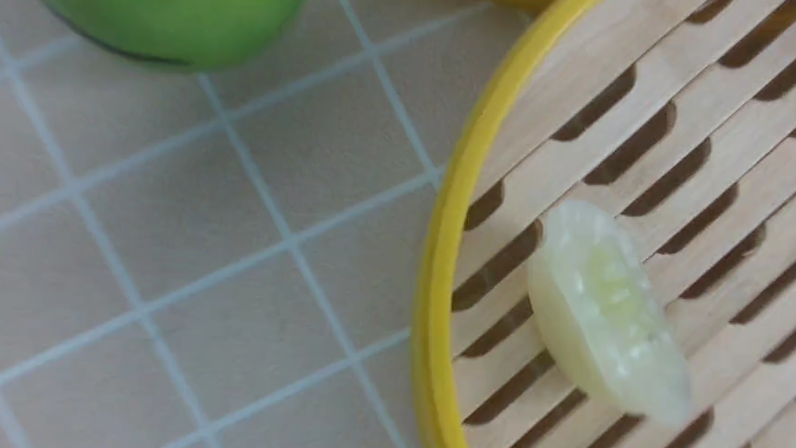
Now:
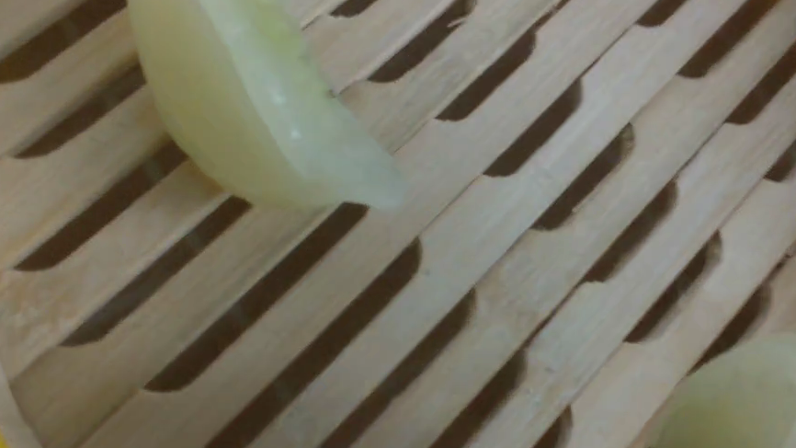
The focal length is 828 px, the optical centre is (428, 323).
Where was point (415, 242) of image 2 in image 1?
[709, 409]
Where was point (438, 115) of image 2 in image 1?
[731, 320]
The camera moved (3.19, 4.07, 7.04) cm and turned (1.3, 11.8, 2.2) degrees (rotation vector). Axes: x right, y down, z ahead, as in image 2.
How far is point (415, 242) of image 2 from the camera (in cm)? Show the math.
Match in image 1: (709, 409)
Lens distortion: small
Without the rotation = (709, 409) rotated by (-1.3, -11.8, -2.2) degrees = (533, 416)
Parallax in y = 416 - 242 = 174 px
Pixels from centre = 416 - 323 = 93 px
Depth = (focal length * move down - pixels from centre * move ahead) / parallax = (828 * 4.07 - 93 * 7.04) / 174 = (3369.96 - 654.72) / 174 = 2715.24 / 174 = 15.6 cm
